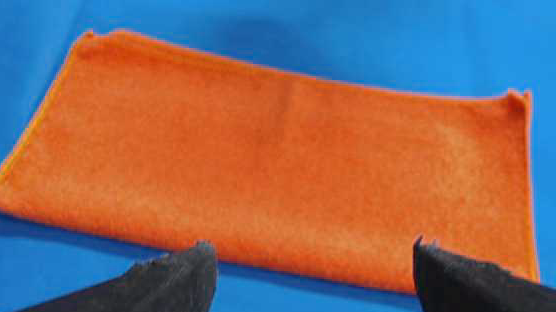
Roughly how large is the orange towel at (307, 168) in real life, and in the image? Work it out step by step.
Real span ≈ 29.9 cm
Opposite edges: (29, 125), (531, 203)
Apparent span = √((531 − 29)² + (203 − 125)²) = 508 px
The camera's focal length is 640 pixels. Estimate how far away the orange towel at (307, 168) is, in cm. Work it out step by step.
Depth = focal length × real span / apparent span = 640 × 29.9 / 508 = 37.7 cm
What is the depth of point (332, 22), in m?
0.45
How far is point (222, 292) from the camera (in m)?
0.33
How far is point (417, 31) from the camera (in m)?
0.45
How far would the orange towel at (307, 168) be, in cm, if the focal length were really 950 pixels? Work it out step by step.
Depth = focal length × real span / apparent span = 950 × 29.9 / 508 = 55.9 cm
